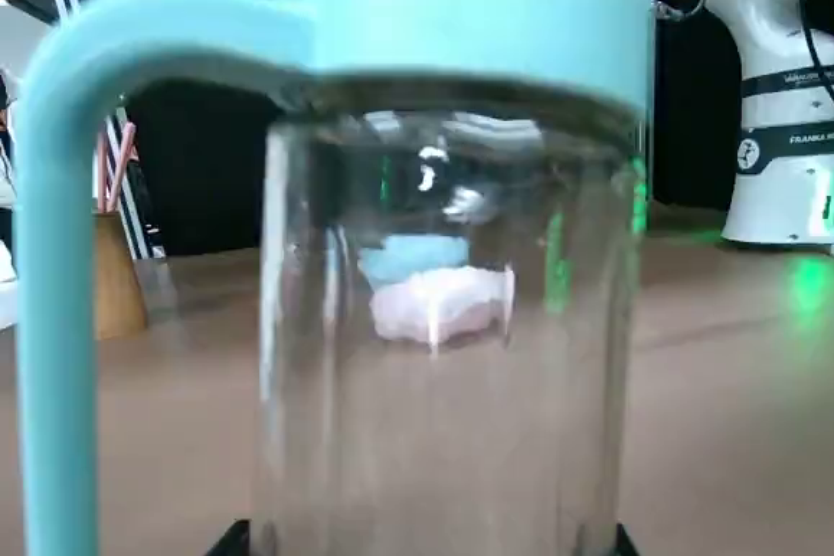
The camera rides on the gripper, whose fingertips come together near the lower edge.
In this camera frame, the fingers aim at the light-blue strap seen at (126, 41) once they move up.
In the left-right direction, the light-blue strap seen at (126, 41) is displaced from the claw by 0.037 m to the left.
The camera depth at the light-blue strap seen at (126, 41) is 0.076 m.
